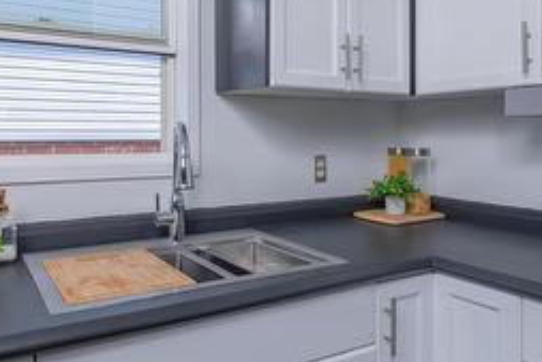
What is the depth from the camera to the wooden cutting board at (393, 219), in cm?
197.9
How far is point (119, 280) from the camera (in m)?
1.21
